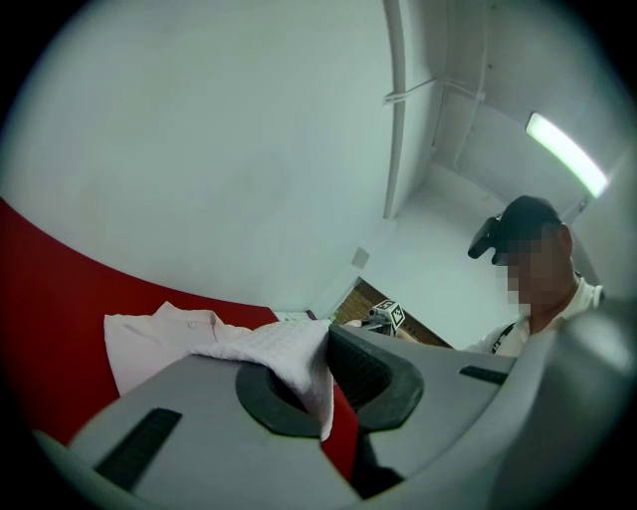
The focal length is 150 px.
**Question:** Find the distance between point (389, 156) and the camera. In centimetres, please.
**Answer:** Around 78.8 centimetres.

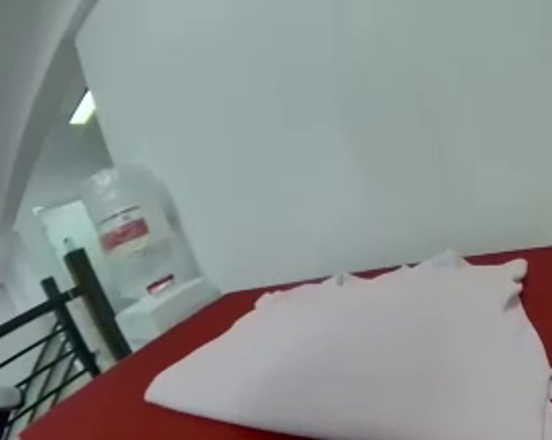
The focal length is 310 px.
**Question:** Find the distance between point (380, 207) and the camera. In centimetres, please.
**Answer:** Around 72.5 centimetres.

